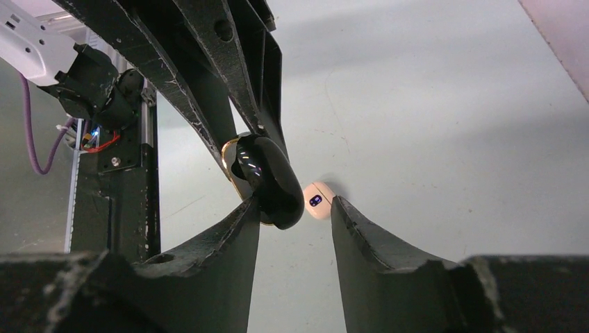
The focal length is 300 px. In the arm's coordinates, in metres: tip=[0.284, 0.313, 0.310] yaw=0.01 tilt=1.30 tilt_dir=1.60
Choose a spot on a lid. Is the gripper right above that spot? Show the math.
Lid: pixel (267, 180)
Where the gripper would land: (296, 205)
Gap right in the picture ≈ -0.014 m
Gap up in the picture ≈ 0.010 m
Picture right, in the arm's axes = (cos(yaw), sin(yaw)) = (cos(0.01), sin(0.01)) = (1.000, 0.010)
Picture up, in the arm's axes = (-sin(yaw), cos(yaw)) = (-0.010, 1.000)
Move = gap right × picture right + gap up × picture up = -0.014 × (1.000, 0.010) + 0.010 × (-0.010, 1.000) = (-0.014, 0.010) m
Goal = tip + move = (0.284, 0.313) + (-0.014, 0.010) = (0.270, 0.323) m
Length of the move = √((-0.014)² + 0.010²) = 0.017 m
Lined up (within 0.02 m)? 0.017 < 0.02, so yes
